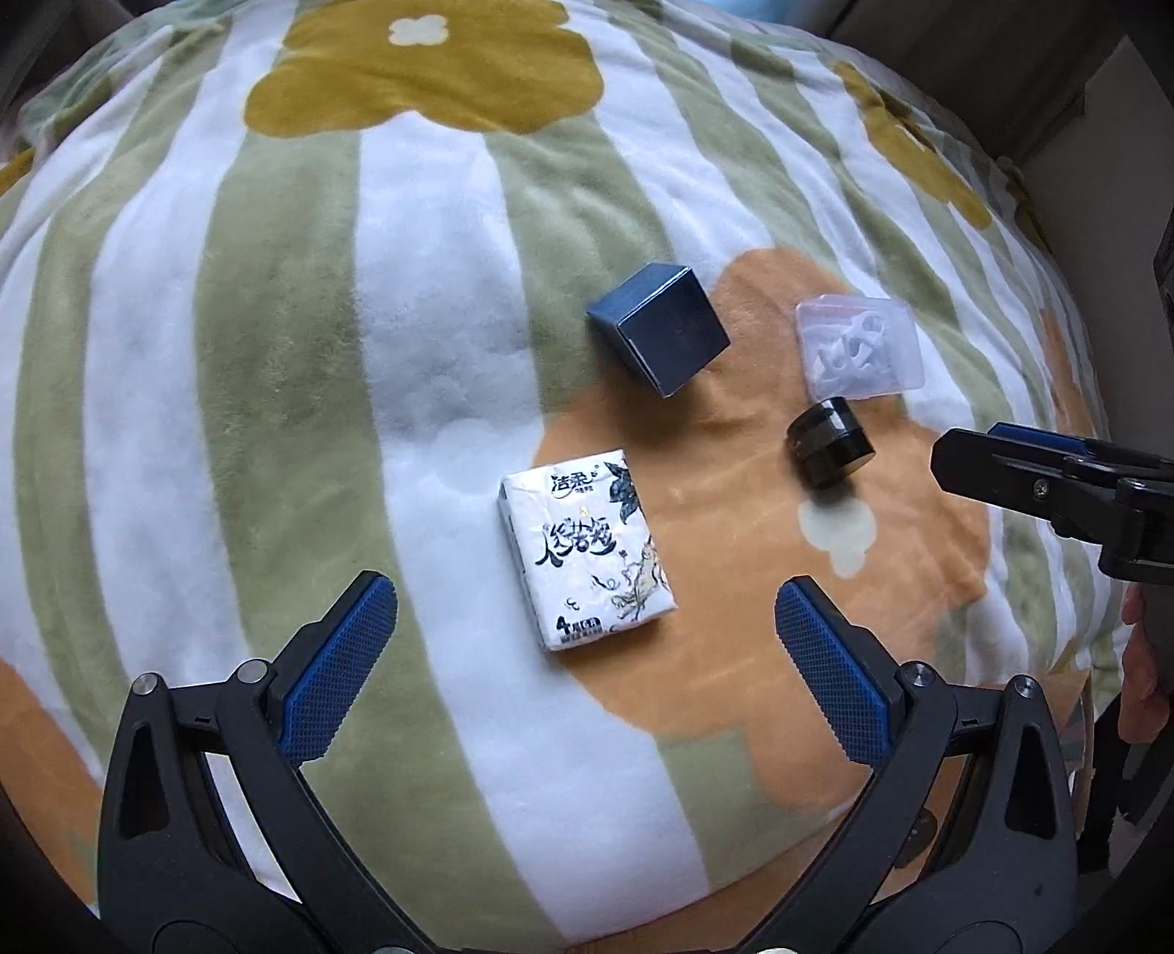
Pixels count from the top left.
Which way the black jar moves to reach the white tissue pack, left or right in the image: left.
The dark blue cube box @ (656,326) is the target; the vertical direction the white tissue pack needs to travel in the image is up.
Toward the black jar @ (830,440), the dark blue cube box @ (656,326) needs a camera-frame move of 81 mm right, 41 mm down and 15 mm forward.
